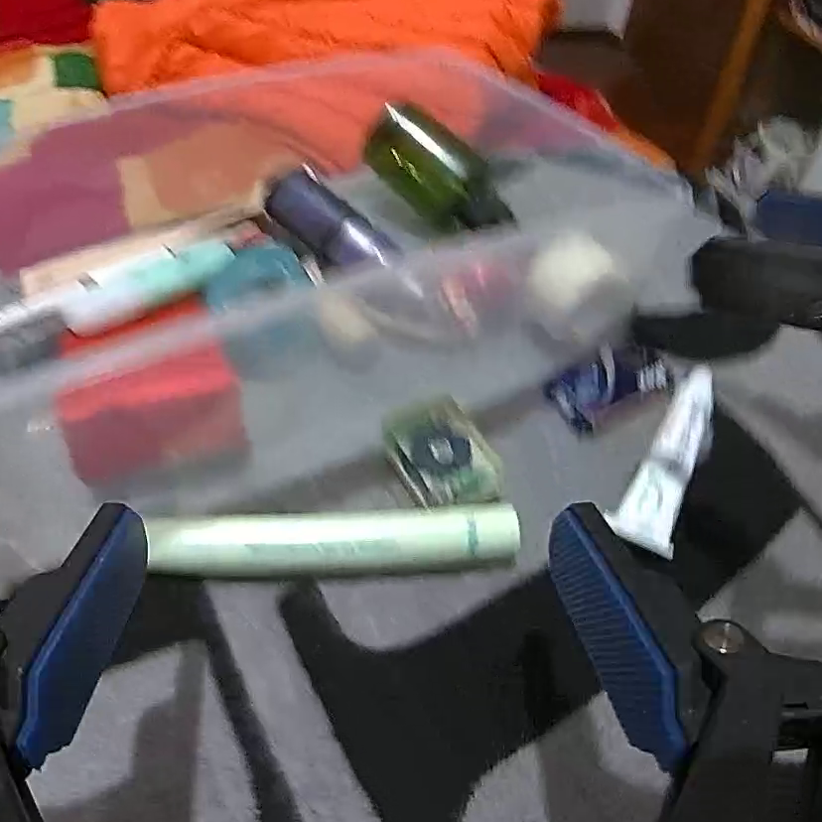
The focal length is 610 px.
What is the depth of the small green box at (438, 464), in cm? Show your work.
Physical size ≈ 2.8 cm
Edges: (404, 484), (483, 438)
Size in pixels = √((483 - 404)² + (484 - 438)²) = 91 px
Distance = focal length × physical size / size in pixels = 610 × 2.8 / 91 = 18.8 cm
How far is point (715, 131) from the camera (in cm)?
128.5
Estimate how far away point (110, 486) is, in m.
0.149
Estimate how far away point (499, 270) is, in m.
0.163
